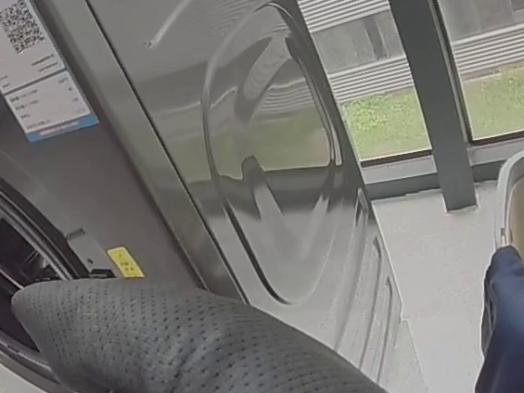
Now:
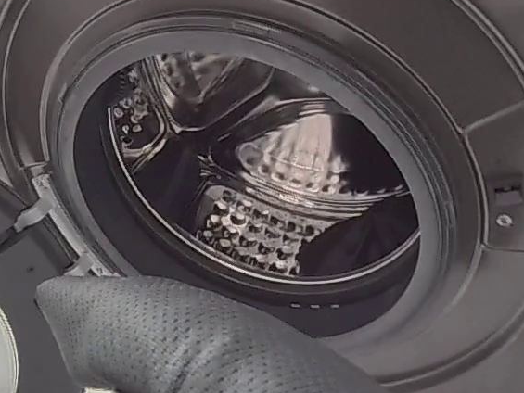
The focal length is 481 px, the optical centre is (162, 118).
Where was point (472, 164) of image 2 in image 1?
[82, 264]
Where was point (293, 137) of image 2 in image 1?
hidden
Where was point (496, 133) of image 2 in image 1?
[80, 246]
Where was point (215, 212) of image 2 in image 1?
hidden
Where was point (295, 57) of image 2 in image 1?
out of view
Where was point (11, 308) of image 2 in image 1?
out of view
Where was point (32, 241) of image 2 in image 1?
out of view
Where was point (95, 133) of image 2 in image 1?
out of view
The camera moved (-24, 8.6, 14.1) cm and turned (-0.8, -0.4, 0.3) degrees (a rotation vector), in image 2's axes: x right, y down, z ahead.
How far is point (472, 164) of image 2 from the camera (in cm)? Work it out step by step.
Same point in image 1: (82, 264)
Lens distortion: too large to triangulate
Estimated depth ≈ 24.4 cm
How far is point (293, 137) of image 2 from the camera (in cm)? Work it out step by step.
Same point in image 1: hidden, so can't triangulate
Estimated depth ≈ 63.4 cm
